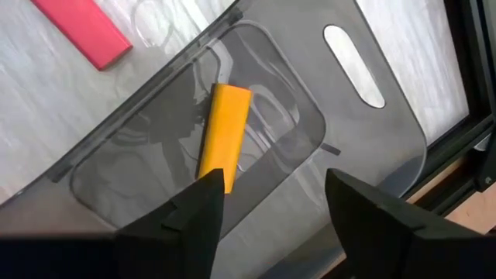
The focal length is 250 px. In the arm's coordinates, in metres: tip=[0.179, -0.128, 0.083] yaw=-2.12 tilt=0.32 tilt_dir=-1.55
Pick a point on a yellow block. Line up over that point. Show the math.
Yellow block: at (223, 134)
Where the gripper would land: (235, 147)
Offset right in the picture ≈ -0.008 m
Offset up in the picture ≈ 0.010 m
Picture right, in the arm's axes = (cos(yaw), sin(yaw)) = (cos(-2.12), sin(-2.12)) = (-0.522, -0.853)
Picture up, in the arm's axes = (-sin(yaw), cos(yaw)) = (0.853, -0.522)
Move = offset right × picture right + offset up × picture up = -0.008 × (-0.522, -0.853) + 0.010 × (0.853, -0.522) = (0.013, 0.002) m
New position = tip + move = (0.179, -0.128) + (0.013, 0.002) = (0.192, -0.126) m
Distance to move = √(0.013² + 0.002²) = 0.013 m
Lined up before the move (within 0.02 m)? 0.013 < 0.02, so yes
